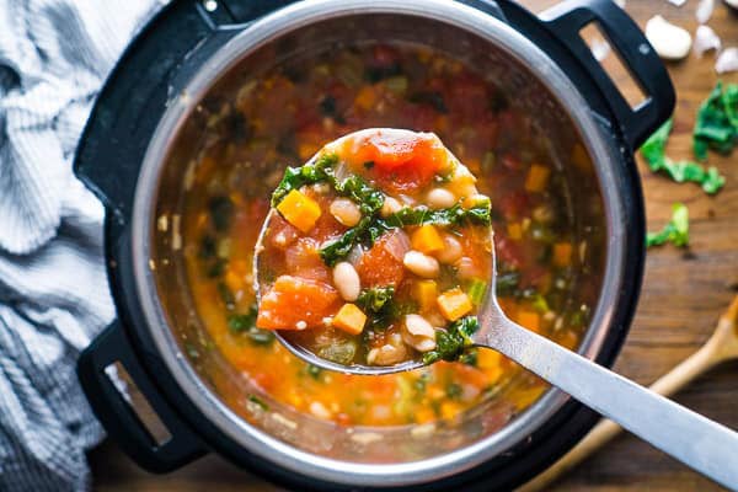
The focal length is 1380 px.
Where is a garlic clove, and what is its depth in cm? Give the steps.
Position in the image: (668, 38)
Endpoints: (646, 22), (686, 54)
Apparent size = √((686 − 646)² + (54 − 22)²) = 51 px
Actual size ≈ 2.4 cm
Distance from the camera = focal length × actual size / apparent size = 1380 × 2.4 / 51 = 64.9 cm
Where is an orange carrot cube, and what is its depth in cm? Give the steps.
Position in the image: (299, 210)
Endpoints: (283, 198), (315, 222)
Apparent size = √((315 − 283)² + (222 − 198)²) = 40 px
Actual size ≈ 1.5 cm
Distance from the camera = focal length × actual size / apparent size = 1380 × 1.5 / 40 = 51.8 cm
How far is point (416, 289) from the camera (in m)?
0.526
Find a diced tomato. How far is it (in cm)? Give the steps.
Position in the image: (400, 158)
Endpoints: (351, 149), (444, 164)
Apparent size = √((444 − 351)² + (164 − 149)²) = 94 px
Actual size ≈ 3.6 cm
Distance from the camera = focal length × actual size / apparent size = 1380 × 3.6 / 94 = 52.9 cm
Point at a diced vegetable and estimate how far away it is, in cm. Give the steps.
Position in the image: (295, 304)
Endpoints: (258, 311), (337, 294)
Apparent size = √((337 − 258)² + (311 − 294)²) = 81 px
Actual size ≈ 3.1 cm
Distance from the camera = focal length × actual size / apparent size = 1380 × 3.1 / 81 = 52.8 cm
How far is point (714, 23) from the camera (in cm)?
65.3
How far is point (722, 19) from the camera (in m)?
0.653
